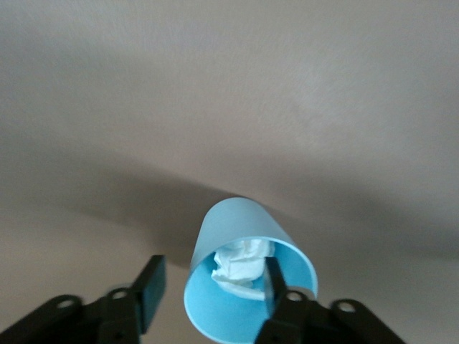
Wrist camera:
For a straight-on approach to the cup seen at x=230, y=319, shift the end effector 1.0 centimetres to the right and 2.6 centimetres down.
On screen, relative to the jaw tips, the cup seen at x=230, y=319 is lower.
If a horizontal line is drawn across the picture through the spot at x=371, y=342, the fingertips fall above it.
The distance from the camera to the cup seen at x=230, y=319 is 16.9 centimetres.
